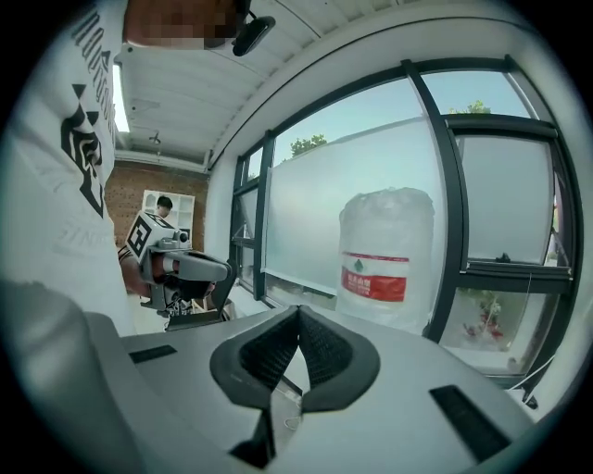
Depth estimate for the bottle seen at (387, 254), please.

Approx. 26.7 centimeters.

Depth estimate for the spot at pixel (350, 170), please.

Approx. 92.9 centimeters.

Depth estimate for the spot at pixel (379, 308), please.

Approx. 26.8 centimeters.

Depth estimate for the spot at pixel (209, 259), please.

Approx. 22.5 centimeters.

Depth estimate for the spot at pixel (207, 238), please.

Approx. 252.0 centimeters.

